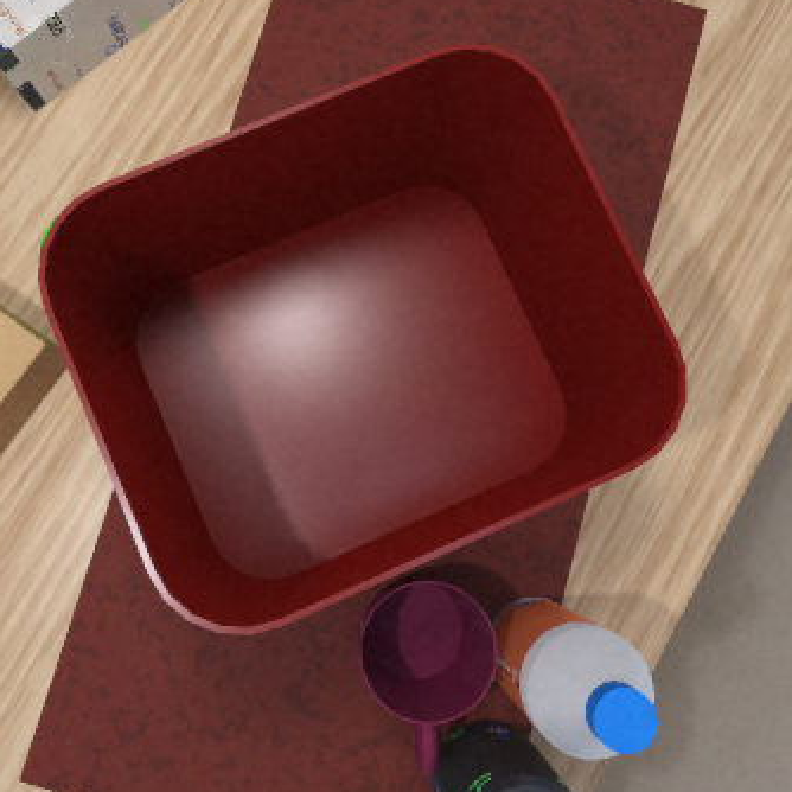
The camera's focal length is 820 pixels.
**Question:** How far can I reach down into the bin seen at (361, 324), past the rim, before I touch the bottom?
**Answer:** about 19 centimetres

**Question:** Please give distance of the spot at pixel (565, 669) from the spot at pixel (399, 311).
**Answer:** about 26 centimetres

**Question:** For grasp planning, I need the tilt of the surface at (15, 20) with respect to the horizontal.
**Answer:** about 0°

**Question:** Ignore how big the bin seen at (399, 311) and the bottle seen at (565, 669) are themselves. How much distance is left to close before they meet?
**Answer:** about 7 centimetres

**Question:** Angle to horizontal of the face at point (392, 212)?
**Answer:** about 1°

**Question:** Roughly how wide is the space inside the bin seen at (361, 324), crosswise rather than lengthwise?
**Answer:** about 22 centimetres

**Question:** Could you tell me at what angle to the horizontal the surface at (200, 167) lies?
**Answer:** about 90°

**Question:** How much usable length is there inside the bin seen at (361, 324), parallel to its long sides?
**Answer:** about 26 centimetres

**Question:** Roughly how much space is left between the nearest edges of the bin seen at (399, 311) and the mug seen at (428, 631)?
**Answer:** about 2 centimetres

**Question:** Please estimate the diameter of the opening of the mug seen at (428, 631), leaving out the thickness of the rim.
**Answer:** about 8 centimetres

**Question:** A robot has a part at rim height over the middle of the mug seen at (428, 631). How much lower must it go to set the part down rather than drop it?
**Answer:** about 7 centimetres

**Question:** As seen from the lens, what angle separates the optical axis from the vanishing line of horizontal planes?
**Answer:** about 82°

